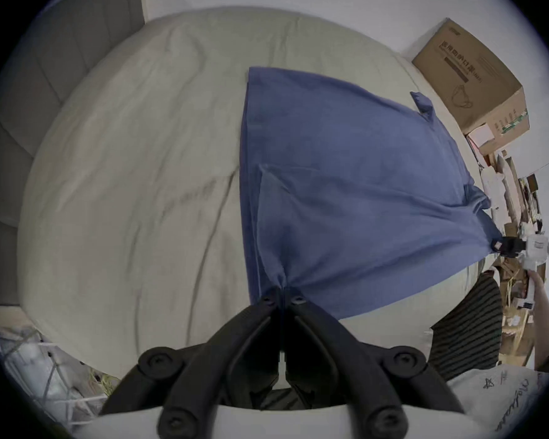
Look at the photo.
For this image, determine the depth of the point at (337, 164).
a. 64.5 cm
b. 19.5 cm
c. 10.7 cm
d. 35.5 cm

b.

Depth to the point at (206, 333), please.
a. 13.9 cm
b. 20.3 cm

a.

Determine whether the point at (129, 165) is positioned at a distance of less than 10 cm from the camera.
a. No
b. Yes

a.

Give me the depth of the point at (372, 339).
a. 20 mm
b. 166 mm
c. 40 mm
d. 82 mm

b.

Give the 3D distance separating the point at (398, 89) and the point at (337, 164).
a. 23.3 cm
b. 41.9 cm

b.

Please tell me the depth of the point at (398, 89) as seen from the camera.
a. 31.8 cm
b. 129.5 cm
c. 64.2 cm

a.

